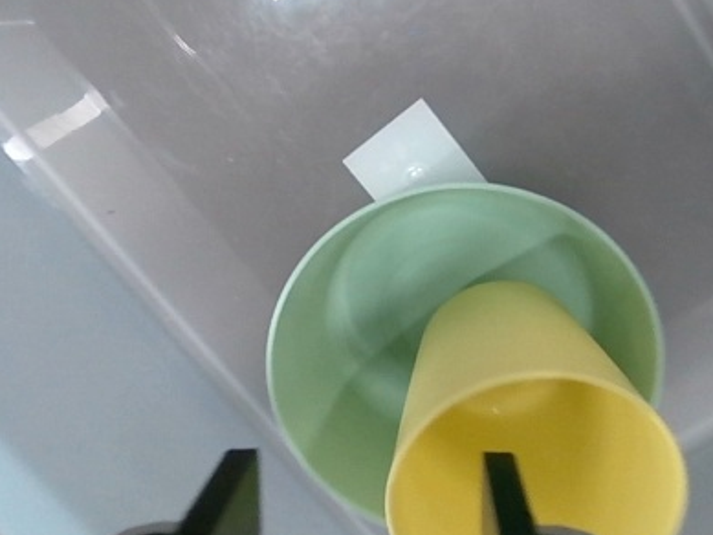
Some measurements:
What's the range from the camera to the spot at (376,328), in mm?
255 millimeters
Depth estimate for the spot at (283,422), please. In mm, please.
227 millimeters
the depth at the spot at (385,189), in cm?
23.4 centimeters
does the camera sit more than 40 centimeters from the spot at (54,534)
no
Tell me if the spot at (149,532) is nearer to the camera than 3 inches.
no
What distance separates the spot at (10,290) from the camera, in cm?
21.1 centimeters
